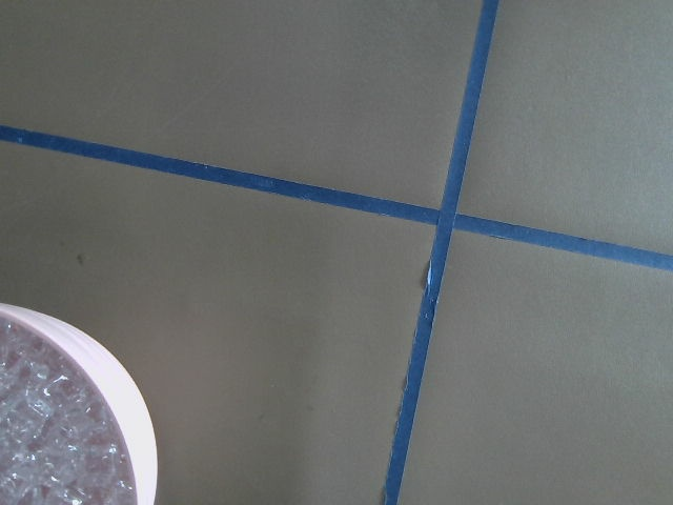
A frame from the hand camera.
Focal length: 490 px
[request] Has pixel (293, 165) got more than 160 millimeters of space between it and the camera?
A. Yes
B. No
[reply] A
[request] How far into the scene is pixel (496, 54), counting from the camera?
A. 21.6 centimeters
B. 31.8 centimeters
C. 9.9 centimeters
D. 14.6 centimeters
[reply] B
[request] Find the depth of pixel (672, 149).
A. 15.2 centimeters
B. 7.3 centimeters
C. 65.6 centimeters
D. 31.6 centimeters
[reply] D
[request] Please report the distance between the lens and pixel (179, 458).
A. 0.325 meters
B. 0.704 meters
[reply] A
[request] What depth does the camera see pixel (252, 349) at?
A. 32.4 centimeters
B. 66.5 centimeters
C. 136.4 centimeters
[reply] A
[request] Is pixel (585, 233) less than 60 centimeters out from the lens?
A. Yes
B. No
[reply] A
